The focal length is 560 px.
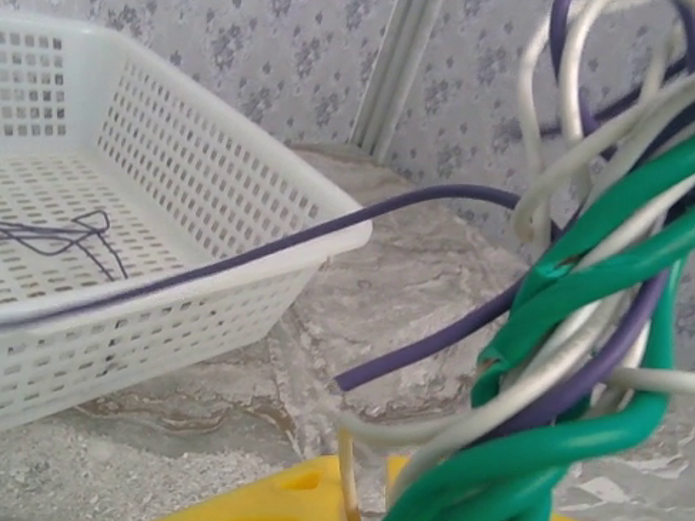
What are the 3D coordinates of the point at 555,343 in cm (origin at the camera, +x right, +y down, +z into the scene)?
(2.2, 0.9, 5.9)

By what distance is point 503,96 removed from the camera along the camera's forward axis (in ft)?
2.25

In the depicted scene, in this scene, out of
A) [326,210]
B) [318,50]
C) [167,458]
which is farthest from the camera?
[318,50]

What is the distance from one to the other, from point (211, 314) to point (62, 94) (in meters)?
0.31

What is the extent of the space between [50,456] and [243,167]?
0.21m

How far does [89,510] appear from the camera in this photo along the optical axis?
24.2 centimetres

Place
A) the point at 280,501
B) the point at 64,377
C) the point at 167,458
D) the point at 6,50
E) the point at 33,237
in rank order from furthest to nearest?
the point at 6,50 > the point at 33,237 > the point at 167,458 > the point at 64,377 > the point at 280,501

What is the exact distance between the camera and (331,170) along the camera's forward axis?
2.186 ft

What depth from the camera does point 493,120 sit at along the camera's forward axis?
701 millimetres

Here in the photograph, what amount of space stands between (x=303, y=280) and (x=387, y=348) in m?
0.11

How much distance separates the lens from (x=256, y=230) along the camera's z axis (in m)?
0.38

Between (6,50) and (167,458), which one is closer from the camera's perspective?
(167,458)

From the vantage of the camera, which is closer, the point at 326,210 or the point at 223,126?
the point at 326,210

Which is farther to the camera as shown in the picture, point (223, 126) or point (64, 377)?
point (223, 126)

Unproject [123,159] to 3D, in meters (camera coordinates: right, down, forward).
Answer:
(-0.186, -0.084, 0.471)

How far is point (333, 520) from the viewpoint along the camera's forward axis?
0.07 m

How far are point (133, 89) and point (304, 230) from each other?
222 millimetres

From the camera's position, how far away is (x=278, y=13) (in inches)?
24.50

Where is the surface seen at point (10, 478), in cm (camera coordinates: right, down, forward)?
(-14.8, 9.6, 24.3)

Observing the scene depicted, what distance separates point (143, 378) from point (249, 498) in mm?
247

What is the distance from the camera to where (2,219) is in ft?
1.25

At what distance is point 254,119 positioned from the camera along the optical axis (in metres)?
0.68
